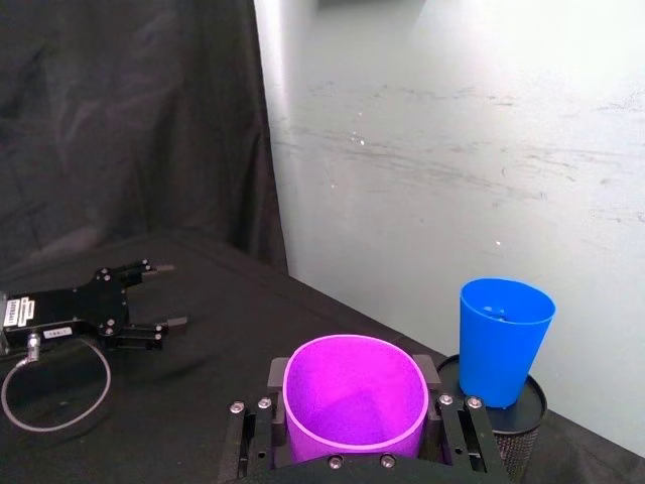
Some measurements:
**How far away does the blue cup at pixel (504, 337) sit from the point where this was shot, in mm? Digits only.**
260

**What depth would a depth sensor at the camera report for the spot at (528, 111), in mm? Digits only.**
612

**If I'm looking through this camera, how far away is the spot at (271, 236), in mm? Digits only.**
1034

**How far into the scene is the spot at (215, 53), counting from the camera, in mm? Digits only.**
825

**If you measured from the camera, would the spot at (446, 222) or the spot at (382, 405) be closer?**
spot at (382, 405)

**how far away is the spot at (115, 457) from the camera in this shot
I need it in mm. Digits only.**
359

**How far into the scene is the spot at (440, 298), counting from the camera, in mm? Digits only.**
834

